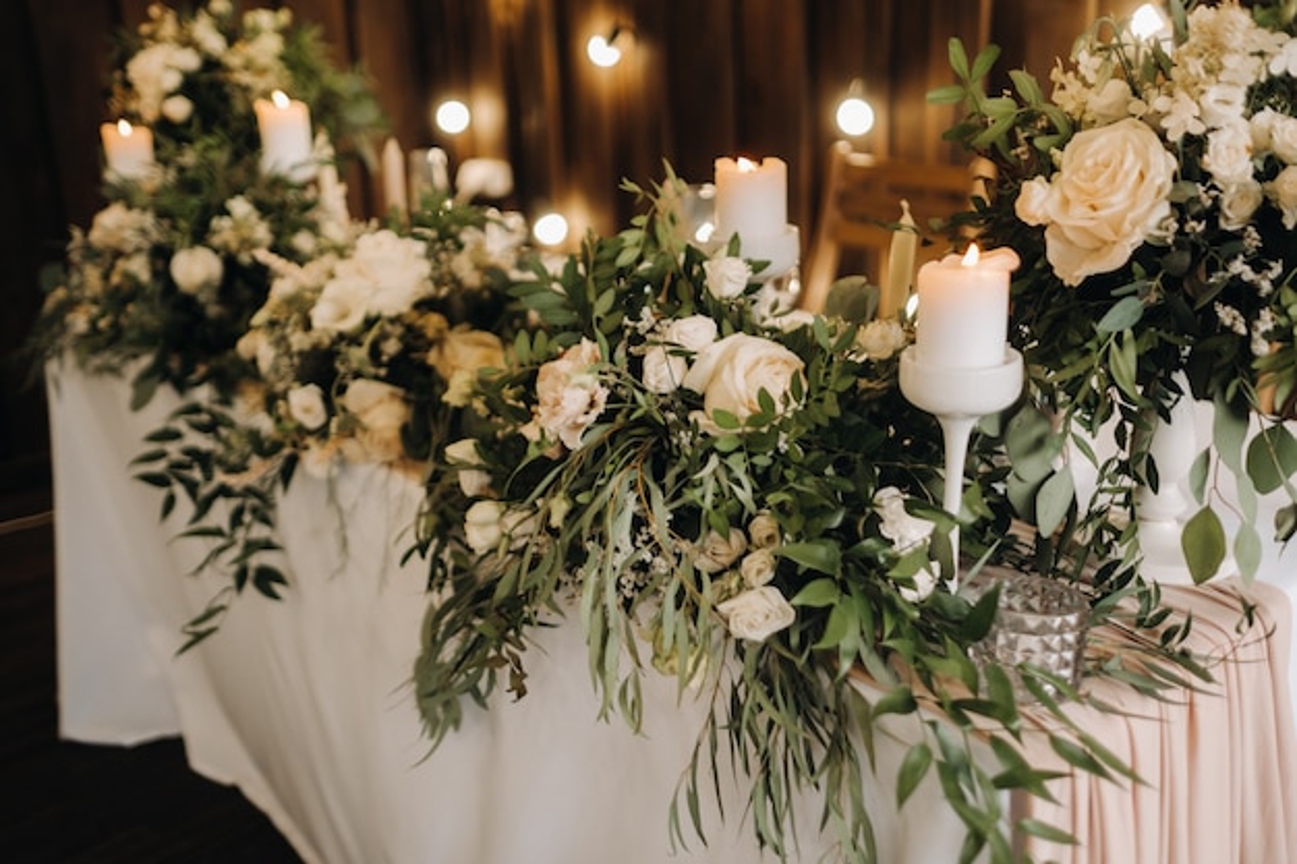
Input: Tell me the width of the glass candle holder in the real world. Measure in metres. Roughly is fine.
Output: 0.1
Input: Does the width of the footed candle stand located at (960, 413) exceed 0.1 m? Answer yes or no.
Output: No
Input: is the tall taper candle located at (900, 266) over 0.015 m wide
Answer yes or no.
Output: Yes
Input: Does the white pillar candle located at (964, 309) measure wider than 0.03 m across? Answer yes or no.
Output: Yes
